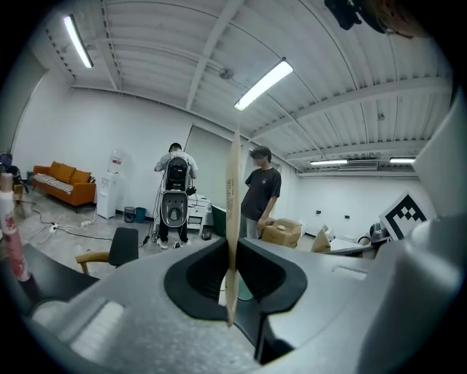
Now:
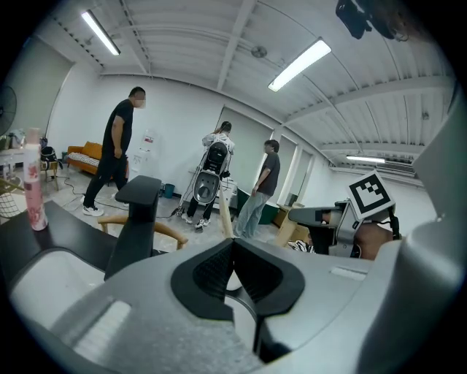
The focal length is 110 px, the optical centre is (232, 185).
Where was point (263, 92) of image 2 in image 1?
[229, 111]
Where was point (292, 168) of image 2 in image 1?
hidden
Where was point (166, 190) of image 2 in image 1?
[137, 214]
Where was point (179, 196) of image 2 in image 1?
[152, 219]
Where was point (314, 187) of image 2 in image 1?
[285, 194]
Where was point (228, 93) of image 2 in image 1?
[196, 112]
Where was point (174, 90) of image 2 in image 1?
[143, 109]
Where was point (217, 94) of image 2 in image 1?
[185, 113]
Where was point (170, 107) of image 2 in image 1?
[138, 125]
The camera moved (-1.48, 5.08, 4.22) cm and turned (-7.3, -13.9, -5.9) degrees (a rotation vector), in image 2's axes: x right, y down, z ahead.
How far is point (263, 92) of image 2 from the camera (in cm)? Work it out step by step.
Same point in image 1: (229, 111)
Lens distortion: too large to triangulate
Estimated depth ≈ 202.0 cm
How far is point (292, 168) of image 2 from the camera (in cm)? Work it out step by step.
Same point in image 1: hidden, so can't triangulate
Estimated depth ≈ 331.7 cm
